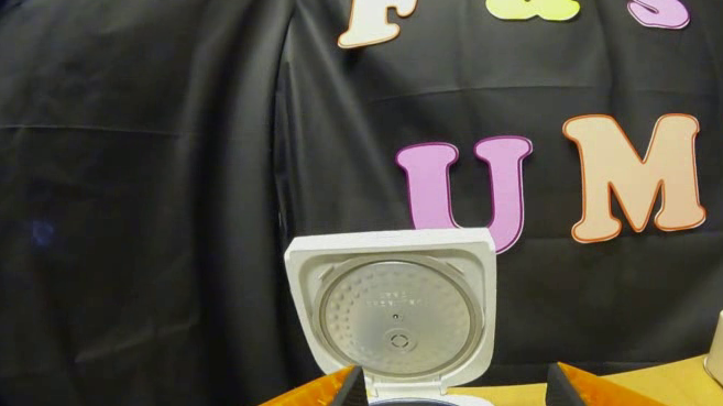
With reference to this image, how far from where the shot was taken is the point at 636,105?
1.778 ft

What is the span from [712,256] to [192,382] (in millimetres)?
1098

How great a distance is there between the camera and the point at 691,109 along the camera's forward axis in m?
0.479

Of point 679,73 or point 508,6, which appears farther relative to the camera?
point 508,6

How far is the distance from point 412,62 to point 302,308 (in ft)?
2.236

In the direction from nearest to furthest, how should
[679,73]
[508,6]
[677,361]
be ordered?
[677,361] → [679,73] → [508,6]

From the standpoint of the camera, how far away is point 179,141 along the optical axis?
614 millimetres

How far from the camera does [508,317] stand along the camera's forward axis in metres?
0.653

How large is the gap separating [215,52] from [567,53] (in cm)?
79.5

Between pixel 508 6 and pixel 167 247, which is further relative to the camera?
pixel 508 6

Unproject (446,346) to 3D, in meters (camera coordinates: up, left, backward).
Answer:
(-0.200, -0.096, -0.390)

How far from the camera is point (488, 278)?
0.347 metres

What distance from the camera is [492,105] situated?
27.12 inches

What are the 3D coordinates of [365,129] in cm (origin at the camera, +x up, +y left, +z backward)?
(19.8, -0.5, -82.3)

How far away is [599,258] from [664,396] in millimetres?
356

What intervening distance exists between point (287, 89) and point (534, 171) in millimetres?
643

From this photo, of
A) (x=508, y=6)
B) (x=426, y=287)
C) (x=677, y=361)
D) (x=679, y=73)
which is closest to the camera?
(x=426, y=287)

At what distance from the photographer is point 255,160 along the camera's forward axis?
31.23 inches

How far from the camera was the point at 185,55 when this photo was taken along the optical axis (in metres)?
0.608

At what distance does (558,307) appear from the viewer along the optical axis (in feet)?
2.006

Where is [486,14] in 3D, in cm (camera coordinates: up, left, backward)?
(53.4, -27.3, -71.1)

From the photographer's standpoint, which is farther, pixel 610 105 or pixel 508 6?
pixel 508 6

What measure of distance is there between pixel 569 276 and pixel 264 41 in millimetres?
994
